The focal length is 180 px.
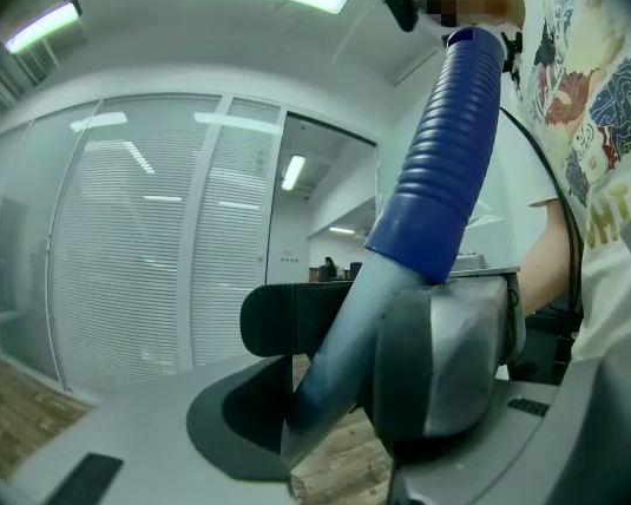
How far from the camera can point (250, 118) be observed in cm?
117.9

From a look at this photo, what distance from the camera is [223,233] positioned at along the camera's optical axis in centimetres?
107.0

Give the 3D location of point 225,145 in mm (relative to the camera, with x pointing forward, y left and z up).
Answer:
(1105, 644, 768)

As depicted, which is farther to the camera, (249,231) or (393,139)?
(393,139)

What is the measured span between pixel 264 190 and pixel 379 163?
3.618ft

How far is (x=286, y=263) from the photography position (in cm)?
464.8

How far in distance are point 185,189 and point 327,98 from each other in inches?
58.59

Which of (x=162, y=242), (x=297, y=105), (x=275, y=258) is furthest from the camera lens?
(x=275, y=258)

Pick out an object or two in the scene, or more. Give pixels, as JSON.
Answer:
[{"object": "pole", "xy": [330, 362]}]

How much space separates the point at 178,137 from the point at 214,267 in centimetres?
99.0

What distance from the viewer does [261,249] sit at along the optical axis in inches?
45.03

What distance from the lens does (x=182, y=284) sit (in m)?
0.949

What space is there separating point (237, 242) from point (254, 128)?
2.937ft

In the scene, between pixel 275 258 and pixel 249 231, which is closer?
pixel 249 231

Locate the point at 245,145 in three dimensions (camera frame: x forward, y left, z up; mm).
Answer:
(1156, 511, 782)

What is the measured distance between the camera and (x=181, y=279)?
3.116 ft

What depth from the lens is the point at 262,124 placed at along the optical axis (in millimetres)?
1208

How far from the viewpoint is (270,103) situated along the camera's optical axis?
1.224 meters
